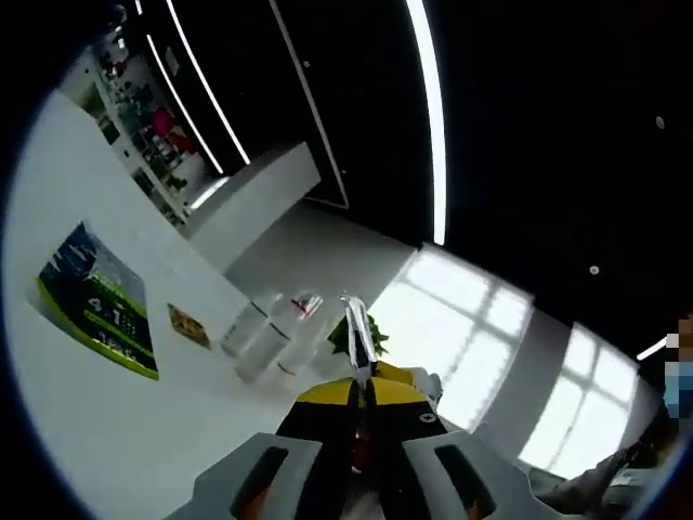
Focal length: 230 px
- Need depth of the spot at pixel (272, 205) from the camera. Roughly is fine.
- 2.7 meters
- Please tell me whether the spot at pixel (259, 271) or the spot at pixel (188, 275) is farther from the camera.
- the spot at pixel (259, 271)
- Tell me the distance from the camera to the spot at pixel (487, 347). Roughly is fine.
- 2.1 meters
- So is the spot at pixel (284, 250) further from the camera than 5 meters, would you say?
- no
